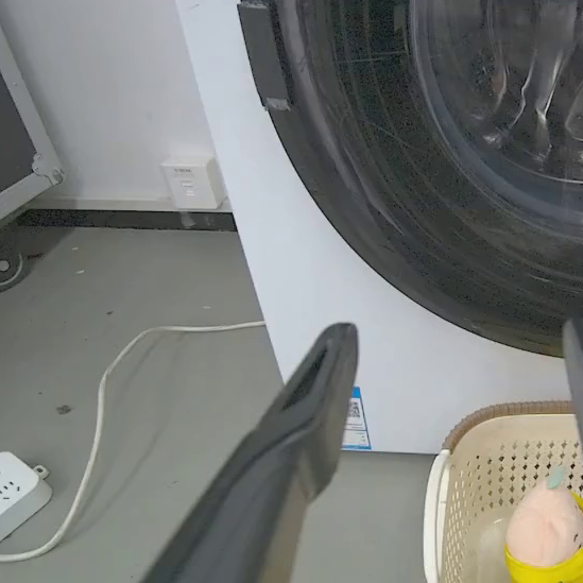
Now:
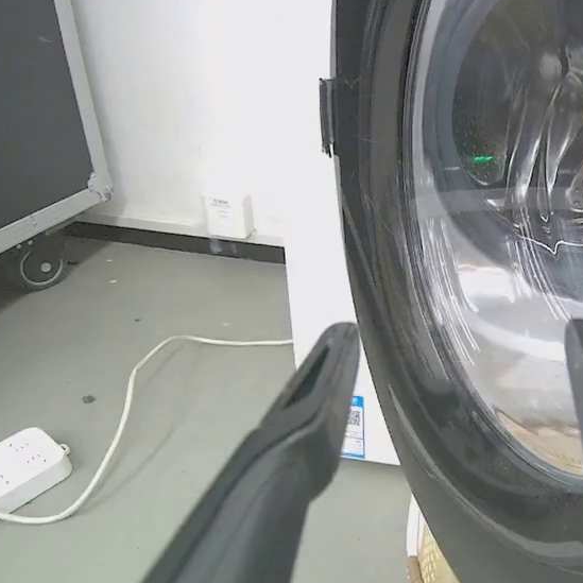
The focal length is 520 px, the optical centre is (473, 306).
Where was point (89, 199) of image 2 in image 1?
[37, 184]
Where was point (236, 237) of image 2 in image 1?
[206, 208]
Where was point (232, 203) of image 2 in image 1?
[195, 171]
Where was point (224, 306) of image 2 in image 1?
[202, 287]
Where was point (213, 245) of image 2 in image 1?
[185, 219]
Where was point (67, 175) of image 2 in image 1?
[4, 162]
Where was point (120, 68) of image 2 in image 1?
[43, 30]
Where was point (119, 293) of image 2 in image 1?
[87, 285]
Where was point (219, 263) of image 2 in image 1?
[192, 239]
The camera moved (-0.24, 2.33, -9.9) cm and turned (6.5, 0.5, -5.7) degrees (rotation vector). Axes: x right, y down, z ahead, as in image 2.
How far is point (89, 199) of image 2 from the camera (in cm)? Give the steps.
In image 1: (37, 184)
Lens distortion: too large to triangulate
Depth by eye ≈ 103.8 cm
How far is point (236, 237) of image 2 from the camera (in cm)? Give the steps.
In image 1: (206, 208)
Lens distortion: small
Without the rotation = (206, 208) rotated by (-6.5, -0.5, 5.7) degrees = (213, 242)
Parallax in x = 213 - 236 = -23 px
Pixels from centre = 213 - 473 = -260 px
Depth = (focal length * move right - pixels from centre * move ahead) / parallax = (520 * (-0.24) - (-260) * (-9.9)) / (-23) = (-124.8 - 2574) / (-23) = -2698.8 / (-23) = 117.3 cm
